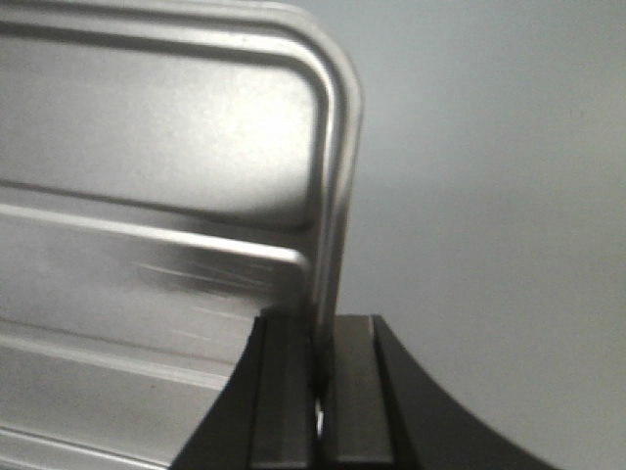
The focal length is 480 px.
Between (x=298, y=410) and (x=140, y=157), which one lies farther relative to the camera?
(x=140, y=157)

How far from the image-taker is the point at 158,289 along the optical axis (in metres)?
0.132

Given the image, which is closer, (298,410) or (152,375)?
(298,410)

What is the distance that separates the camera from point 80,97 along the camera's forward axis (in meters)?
0.120

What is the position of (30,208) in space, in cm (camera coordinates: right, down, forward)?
(-7.4, -0.2, 12.7)

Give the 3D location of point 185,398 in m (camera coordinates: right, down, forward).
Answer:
(-0.038, 0.053, 0.143)

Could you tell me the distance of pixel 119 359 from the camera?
14.2cm

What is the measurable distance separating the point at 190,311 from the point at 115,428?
52mm

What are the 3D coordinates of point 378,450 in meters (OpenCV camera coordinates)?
(0.010, 0.037, 0.078)

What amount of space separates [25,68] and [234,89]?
0.053 m

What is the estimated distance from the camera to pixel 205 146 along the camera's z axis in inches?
4.65

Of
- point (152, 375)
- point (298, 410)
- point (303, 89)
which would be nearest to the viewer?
point (298, 410)

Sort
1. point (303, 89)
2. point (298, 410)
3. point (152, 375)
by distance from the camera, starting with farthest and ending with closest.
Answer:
point (152, 375)
point (303, 89)
point (298, 410)

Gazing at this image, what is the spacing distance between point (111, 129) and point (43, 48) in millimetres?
24

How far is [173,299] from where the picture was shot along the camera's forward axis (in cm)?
13.3

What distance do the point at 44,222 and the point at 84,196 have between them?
0.013 metres

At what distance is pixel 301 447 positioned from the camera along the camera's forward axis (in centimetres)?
7.3

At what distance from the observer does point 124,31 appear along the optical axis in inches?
4.29

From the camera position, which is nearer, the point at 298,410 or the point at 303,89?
the point at 298,410

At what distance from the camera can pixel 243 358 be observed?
9.8 cm

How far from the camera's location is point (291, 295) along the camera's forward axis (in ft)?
0.399

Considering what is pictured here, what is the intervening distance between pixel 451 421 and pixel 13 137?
12.2cm

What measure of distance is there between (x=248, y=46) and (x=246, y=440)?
3.08 inches
